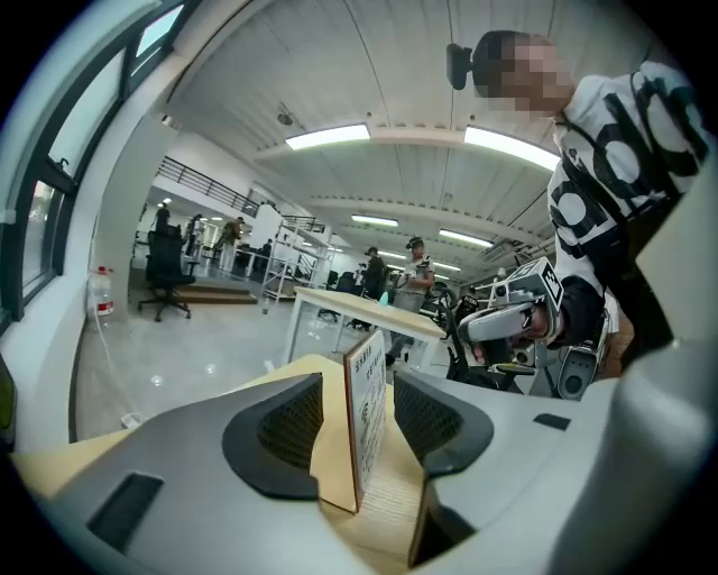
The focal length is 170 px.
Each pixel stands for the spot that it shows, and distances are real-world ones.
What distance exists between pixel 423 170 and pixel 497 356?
290.8 cm

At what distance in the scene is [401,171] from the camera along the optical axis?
2.37 metres

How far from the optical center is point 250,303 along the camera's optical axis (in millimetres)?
2865

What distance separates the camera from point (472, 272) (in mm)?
4869

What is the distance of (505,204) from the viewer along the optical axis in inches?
85.16

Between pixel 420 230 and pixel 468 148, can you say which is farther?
pixel 420 230

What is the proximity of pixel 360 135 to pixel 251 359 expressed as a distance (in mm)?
2525

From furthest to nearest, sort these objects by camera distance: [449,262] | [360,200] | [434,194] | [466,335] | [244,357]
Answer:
[449,262] → [360,200] → [434,194] → [244,357] → [466,335]

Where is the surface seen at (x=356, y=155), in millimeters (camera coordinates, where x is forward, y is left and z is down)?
(2243, 29, -2116)

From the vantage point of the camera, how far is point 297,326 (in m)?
1.16

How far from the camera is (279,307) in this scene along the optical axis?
330.9 centimetres

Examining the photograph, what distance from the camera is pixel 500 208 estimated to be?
230.1cm

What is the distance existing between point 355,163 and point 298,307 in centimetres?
261.6

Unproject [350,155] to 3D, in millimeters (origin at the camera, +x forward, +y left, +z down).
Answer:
(2266, 118, -2140)

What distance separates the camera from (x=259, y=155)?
2.36m

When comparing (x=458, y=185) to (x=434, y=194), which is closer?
(x=458, y=185)

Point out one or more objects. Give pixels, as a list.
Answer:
- card stand (365, 410)

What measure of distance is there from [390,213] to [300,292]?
3465mm
